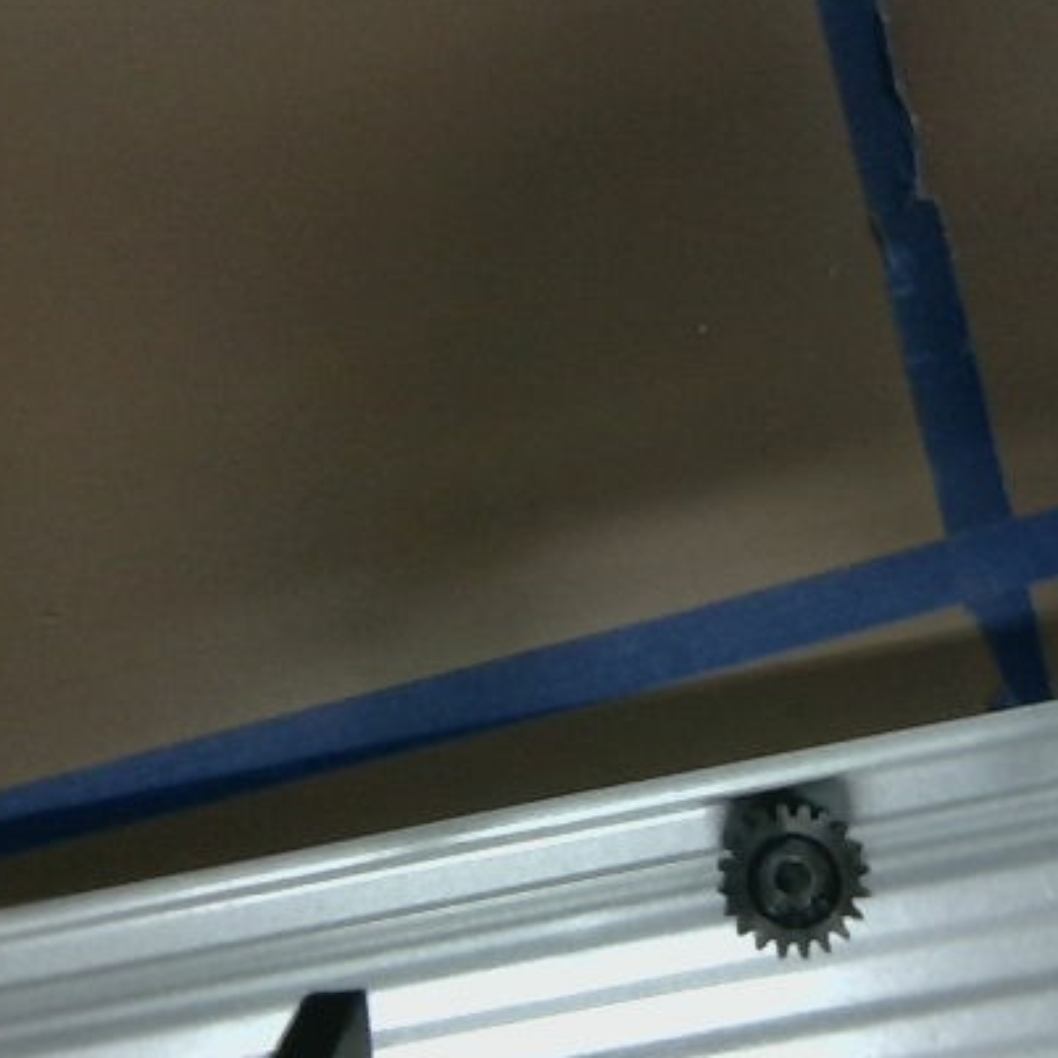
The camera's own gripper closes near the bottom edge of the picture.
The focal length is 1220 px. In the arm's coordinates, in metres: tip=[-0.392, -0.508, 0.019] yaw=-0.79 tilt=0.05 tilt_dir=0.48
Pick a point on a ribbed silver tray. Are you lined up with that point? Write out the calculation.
Ribbed silver tray: pixel (588, 1022)
Going straight down, the gripper lands at: (721, 945)
Offset right in the picture: about -0.020 m
Offset up in the picture: about -0.012 m
Picture right, in the arm's axes = (cos(yaw), sin(yaw)) = (cos(-0.79), sin(-0.79)) = (0.704, -0.710)
Picture up, in the arm's axes = (-sin(yaw), cos(yaw)) = (0.710, 0.704)
Move = offset right * picture right + offset up * picture up = -0.020 * (0.704, -0.710) + (-0.012) * (0.710, 0.704) = (-0.023, 0.006) m
Goal = tip + move = (-0.392, -0.508) + (-0.023, 0.006) = (-0.415, -0.502) m
Length of the move = sqrt((-0.023)^2 + 0.006^2) = 0.024 m
Lined up (within 0.02 m)? 0.024 >= 0.02, so no
